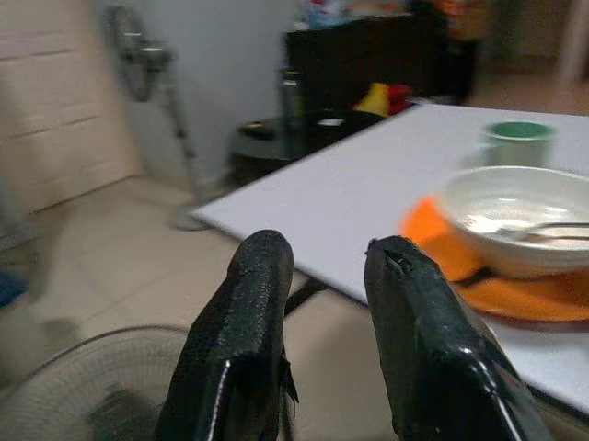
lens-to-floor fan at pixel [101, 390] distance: 0.65 m
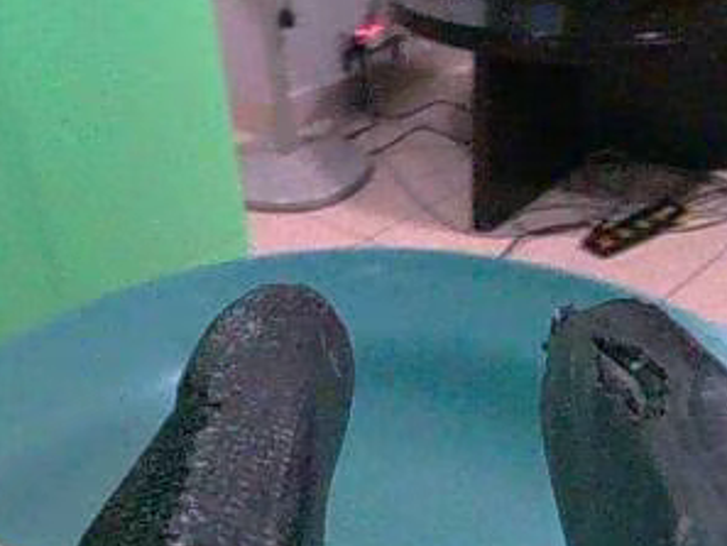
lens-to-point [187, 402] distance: 0.08 m
